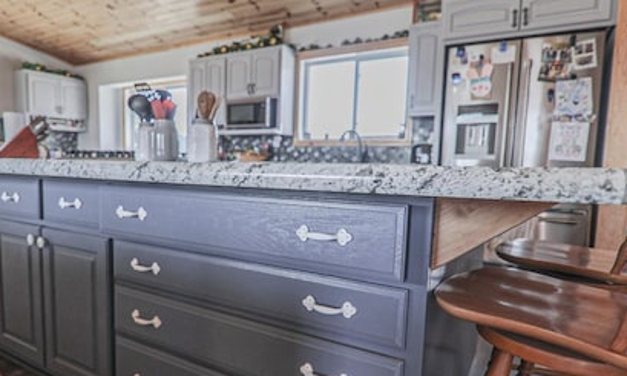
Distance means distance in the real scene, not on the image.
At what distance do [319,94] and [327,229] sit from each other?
408cm

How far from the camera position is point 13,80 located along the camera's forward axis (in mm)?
6029

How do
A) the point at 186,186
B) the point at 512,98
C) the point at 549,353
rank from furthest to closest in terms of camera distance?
the point at 512,98 > the point at 186,186 > the point at 549,353

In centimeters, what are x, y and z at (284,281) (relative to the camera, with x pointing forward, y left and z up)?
(99, 7, -22)

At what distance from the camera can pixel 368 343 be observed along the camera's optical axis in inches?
35.5

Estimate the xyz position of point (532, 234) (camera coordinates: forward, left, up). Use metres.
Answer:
(3.10, -1.46, -0.32)

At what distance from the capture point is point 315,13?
185 inches

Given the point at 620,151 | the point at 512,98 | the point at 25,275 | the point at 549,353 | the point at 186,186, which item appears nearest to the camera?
the point at 549,353

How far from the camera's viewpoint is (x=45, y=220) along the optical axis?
1438 millimetres

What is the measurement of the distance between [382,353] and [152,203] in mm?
740

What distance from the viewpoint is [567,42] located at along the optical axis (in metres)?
3.05

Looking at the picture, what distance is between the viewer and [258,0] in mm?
4619

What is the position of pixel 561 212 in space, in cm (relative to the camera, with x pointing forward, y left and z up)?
(301, -159, -17)

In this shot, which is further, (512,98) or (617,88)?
(512,98)

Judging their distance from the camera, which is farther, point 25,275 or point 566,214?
point 566,214

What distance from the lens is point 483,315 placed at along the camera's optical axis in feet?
2.83

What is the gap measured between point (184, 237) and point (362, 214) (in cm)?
52

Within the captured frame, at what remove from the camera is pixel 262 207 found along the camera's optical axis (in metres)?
1.01

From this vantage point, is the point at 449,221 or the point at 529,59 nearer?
the point at 449,221

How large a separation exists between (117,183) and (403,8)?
12.7 ft

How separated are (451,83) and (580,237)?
134 cm

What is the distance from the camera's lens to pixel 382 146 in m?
4.40

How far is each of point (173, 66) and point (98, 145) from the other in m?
1.95
